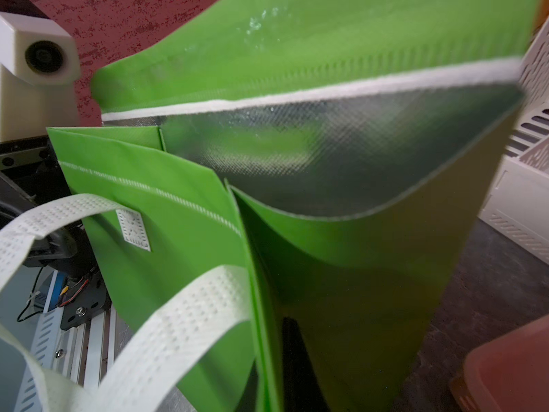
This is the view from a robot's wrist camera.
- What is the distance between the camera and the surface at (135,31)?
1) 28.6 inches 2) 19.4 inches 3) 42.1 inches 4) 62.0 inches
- 2)
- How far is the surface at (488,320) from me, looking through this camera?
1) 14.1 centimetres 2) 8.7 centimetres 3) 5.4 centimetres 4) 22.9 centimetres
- 4)
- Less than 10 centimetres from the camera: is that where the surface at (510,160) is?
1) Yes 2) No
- 2)
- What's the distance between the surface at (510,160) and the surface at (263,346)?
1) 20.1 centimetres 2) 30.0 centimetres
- 2)
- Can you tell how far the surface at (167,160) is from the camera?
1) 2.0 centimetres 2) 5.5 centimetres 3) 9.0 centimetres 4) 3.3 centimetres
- 3)
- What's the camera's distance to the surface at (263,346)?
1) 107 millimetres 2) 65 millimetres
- 2)
